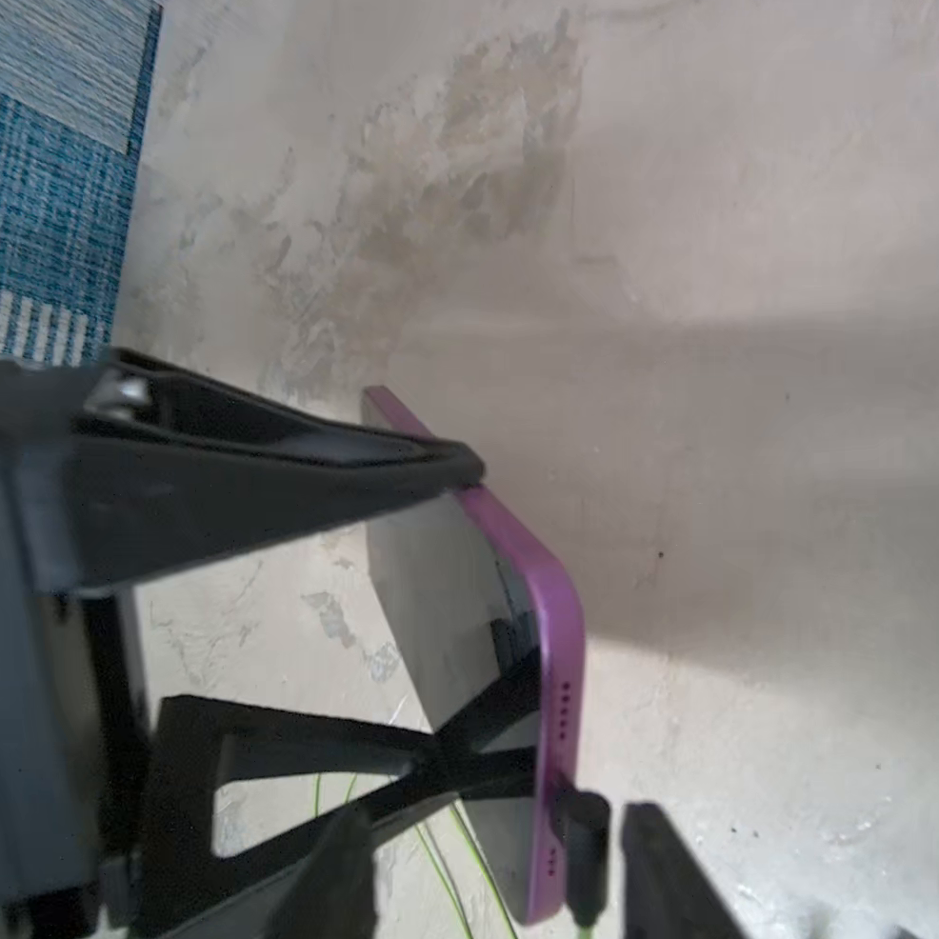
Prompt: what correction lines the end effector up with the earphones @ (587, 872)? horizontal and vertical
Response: Right 1.4 cm, down 1.5 cm.

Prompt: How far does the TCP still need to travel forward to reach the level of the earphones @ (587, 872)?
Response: 0.7 cm.

